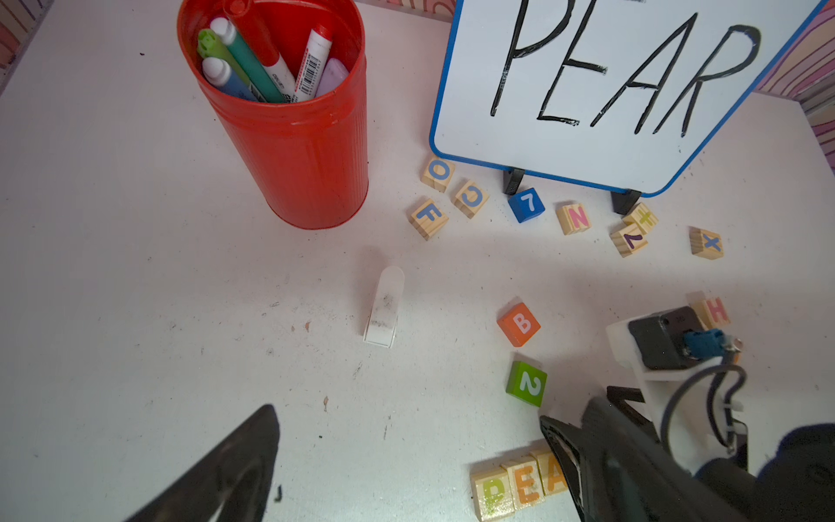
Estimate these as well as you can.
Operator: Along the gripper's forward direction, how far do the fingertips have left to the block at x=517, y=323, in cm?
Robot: 16.9 centimetres more.
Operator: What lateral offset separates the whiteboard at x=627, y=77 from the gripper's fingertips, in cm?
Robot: Roughly 20.0 centimetres right.
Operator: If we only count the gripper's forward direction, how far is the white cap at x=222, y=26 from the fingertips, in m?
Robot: 0.158 metres or so.
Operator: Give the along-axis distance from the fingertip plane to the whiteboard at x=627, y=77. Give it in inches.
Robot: Roughly 10.2 inches ahead of the tips.
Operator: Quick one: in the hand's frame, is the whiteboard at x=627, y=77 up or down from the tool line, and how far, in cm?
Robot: Move 10.6 centimetres up.
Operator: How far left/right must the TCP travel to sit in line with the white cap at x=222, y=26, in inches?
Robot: Should be 4.8 inches left.
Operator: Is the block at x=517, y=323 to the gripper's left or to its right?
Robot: Pretty sure it's right.
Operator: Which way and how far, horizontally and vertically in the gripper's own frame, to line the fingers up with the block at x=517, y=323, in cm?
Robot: Shift 9.9 centimetres right and 9.8 centimetres down.
